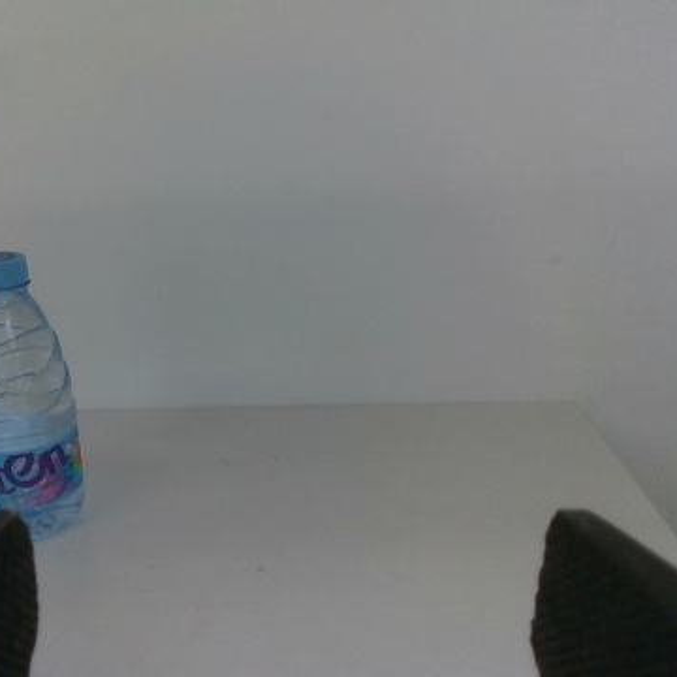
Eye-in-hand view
forward fingertip travel left to the bottle seen at (15, 407):
324 mm
the bottle seen at (15, 407) L/R of the jaws:
left
